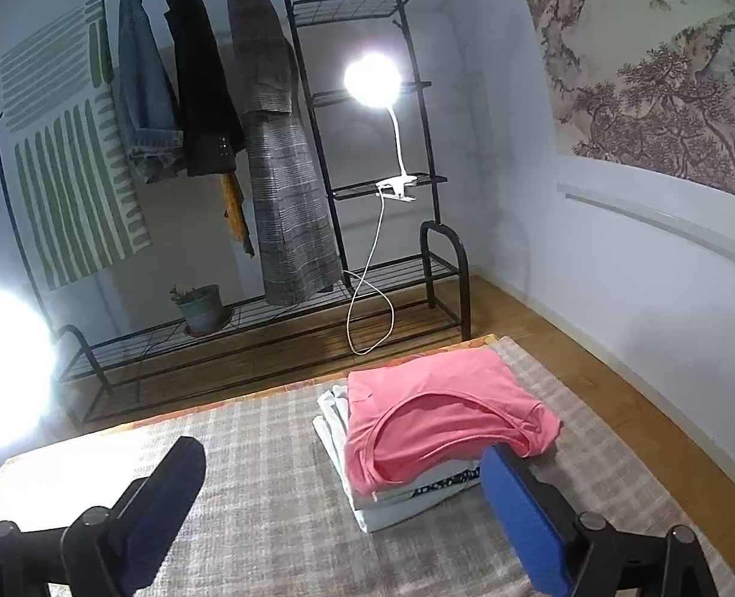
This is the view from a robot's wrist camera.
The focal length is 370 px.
Q: Along the viewing direction, how far away is the plaid rug seen at <312, 576>?
A) 31.6 centimeters
B) 16.1 centimeters
A: A) 31.6 centimeters
Q: Estimate the camera's range to the potted plant seen at <201, 308>.
A) 60.4 centimeters
B) 108.5 centimeters
A: B) 108.5 centimeters
Q: Estimate the camera's range to the clip lamp seen at <373, 82>.
A) 78.3 centimeters
B) 46.8 centimeters
C) 131.2 centimeters
A: A) 78.3 centimeters
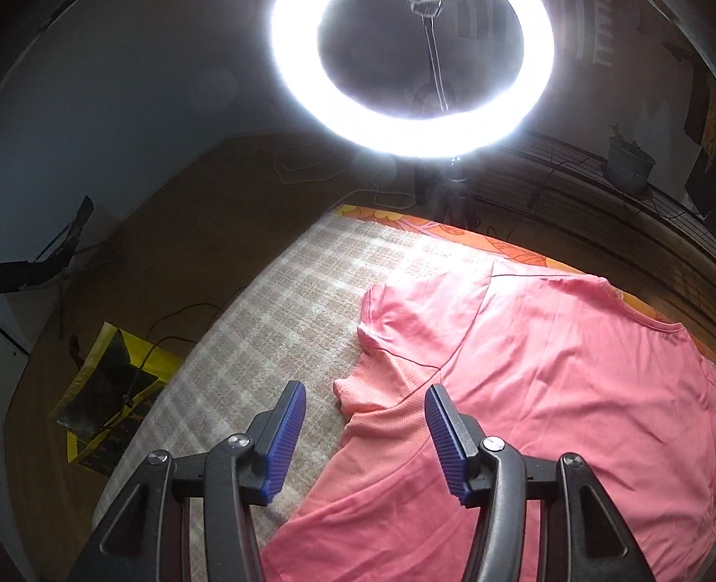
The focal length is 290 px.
Q: Along the viewing direction, how far away is the spot at <237, 311>?
A) 50.0 centimeters
B) 29.7 centimeters
C) 10.5 centimeters
D) 17.7 centimeters
A: B) 29.7 centimeters
Q: Estimate the camera's range to the orange patterned sheet seen at <451, 233>.
A) 6.7 centimeters
B) 14.5 centimeters
C) 31.3 centimeters
D) 3.1 centimeters
A: C) 31.3 centimeters
Q: Estimate the camera's range to the spot at <566, 494>.
A) 2.3 centimeters
B) 4.4 centimeters
C) 1.2 centimeters
D) 8.5 centimeters
A: B) 4.4 centimeters
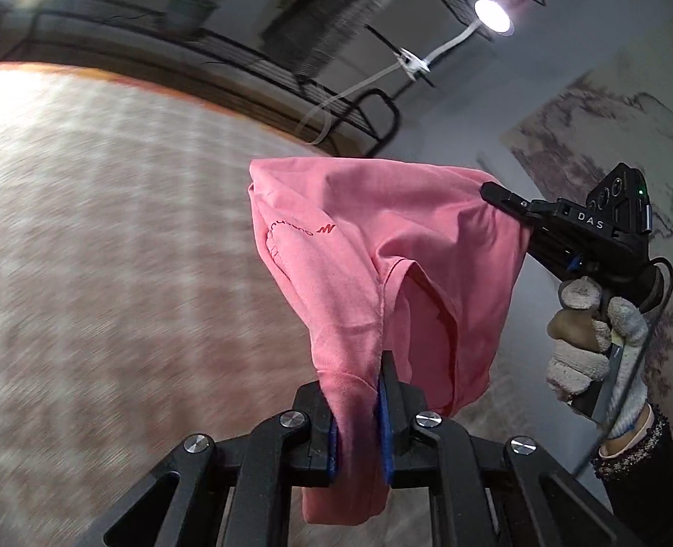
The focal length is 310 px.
Q: Along the viewing direction, how far away is the spot at <446, 463>?
A) 3.7 centimeters
B) 1.7 centimeters
C) 5.5 centimeters
D) 2.5 centimeters
A: C) 5.5 centimeters
Q: Estimate the camera's range to the spot at <227, 72>.
A) 194.0 centimeters
B) 99.1 centimeters
C) 50.6 centimeters
D) 25.8 centimeters
A: B) 99.1 centimeters
Q: Estimate the camera's range to the spot at <376, 48>.
A) 52.0 centimeters
B) 73.7 centimeters
C) 36.7 centimeters
D) 104.3 centimeters
A: D) 104.3 centimeters
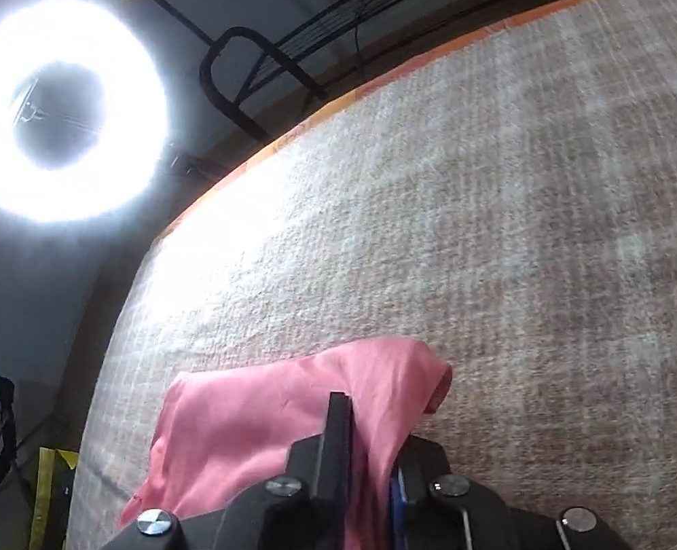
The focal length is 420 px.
Q: Along the viewing direction, how far away is the cover seen at <621, 299>?
A) 12.8 centimeters
B) 25.0 centimeters
A: A) 12.8 centimeters
Q: Estimate the camera's range to the spot at <84, 545>.
A) 19.5 centimeters
B) 37.3 centimeters
A: B) 37.3 centimeters
Q: Estimate the camera's range to the spot at <497, 58>.
A) 5.0 centimeters
B) 10.8 centimeters
C) 23.6 centimeters
D) 2.3 centimeters
A: C) 23.6 centimeters
